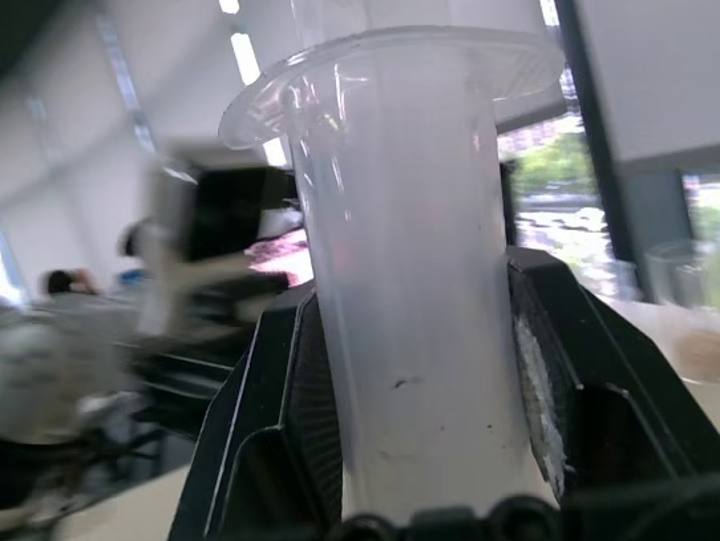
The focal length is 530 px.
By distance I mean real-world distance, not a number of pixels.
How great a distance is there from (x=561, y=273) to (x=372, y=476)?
0.044m

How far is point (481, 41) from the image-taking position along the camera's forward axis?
0.249 feet

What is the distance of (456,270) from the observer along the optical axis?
79 mm

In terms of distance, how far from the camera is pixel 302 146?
8.0 cm

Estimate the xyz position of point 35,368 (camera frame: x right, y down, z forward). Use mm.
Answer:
(-160, 48, 259)

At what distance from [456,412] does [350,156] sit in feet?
0.140

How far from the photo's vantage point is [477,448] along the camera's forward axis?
0.083 metres

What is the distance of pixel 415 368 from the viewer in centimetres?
8.1

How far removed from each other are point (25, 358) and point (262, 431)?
0.250 m

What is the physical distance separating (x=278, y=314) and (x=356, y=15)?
0.048 metres

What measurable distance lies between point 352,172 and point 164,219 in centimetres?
11.5

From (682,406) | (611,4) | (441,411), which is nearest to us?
(682,406)

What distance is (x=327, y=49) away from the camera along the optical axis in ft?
0.243

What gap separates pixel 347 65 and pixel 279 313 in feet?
0.124

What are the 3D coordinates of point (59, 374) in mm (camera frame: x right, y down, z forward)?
(-150, 52, 262)

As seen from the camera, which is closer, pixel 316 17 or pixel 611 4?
pixel 316 17

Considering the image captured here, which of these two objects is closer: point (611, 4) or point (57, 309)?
point (57, 309)

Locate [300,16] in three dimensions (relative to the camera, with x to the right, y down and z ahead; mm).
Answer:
(-10, -41, 84)

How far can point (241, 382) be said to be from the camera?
0.228 feet

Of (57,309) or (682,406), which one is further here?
(57,309)

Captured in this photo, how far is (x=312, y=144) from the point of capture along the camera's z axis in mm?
79

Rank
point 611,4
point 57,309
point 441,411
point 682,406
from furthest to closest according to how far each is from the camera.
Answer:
1. point 611,4
2. point 57,309
3. point 441,411
4. point 682,406

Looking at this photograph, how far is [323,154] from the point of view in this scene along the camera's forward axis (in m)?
0.079
